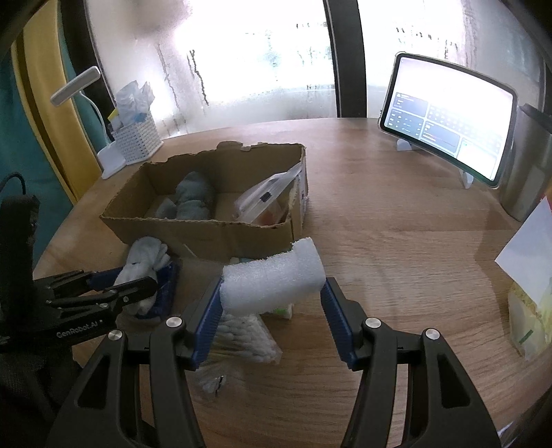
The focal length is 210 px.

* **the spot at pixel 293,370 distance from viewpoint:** 137mm
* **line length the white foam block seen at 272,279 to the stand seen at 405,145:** 344mm
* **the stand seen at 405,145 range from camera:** 301mm
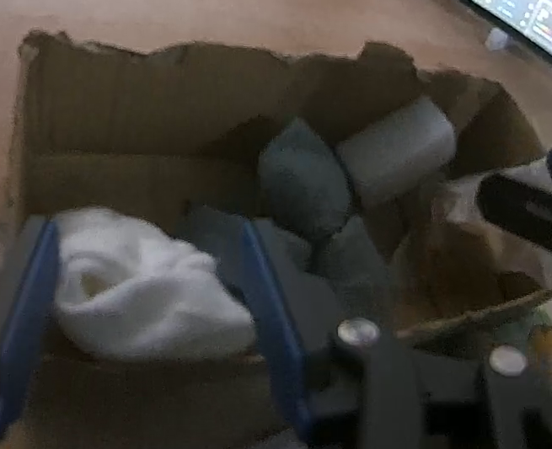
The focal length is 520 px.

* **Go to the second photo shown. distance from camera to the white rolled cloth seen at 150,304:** 127mm
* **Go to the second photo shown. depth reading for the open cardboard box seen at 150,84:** 199mm
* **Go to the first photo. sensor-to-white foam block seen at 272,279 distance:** 106mm
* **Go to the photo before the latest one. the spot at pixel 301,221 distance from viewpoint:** 213mm
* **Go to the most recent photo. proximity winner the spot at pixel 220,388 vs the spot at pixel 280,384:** The spot at pixel 280,384
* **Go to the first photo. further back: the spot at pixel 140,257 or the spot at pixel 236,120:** The spot at pixel 236,120
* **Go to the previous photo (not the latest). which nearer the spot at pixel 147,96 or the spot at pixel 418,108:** The spot at pixel 418,108
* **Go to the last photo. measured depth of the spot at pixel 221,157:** 249mm
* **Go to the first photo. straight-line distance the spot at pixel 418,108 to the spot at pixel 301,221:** 300mm
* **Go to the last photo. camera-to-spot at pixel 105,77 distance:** 189mm
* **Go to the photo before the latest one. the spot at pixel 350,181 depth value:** 274mm
